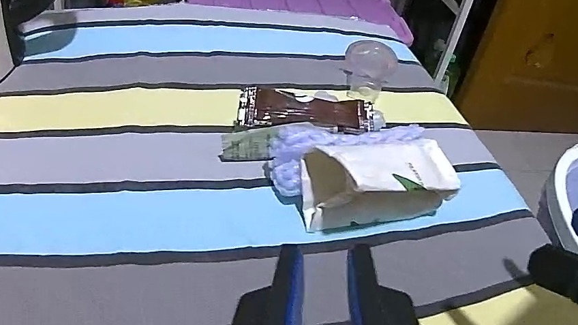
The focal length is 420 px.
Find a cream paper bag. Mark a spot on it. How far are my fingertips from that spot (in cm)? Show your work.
Where the fingertips would meet: pixel (329, 254), depth ~ 13.1 cm
Cream paper bag: pixel (400, 180), depth ~ 21.3 cm
Ahead = object depth - fingertip depth = 21.3 - 13.1 = 8.2 cm
Right of the fingertips ~ 3.6 cm
Down from the fingertips ~ -1.7 cm
Distance = sqrt(ahead**2 + right**2 + down**2) = sqrt(8.2**2 + 3.6**2 + (-1.7)**2) = 9.1 cm
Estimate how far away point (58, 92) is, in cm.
27.8
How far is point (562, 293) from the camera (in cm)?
13.9
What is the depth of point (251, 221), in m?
0.236
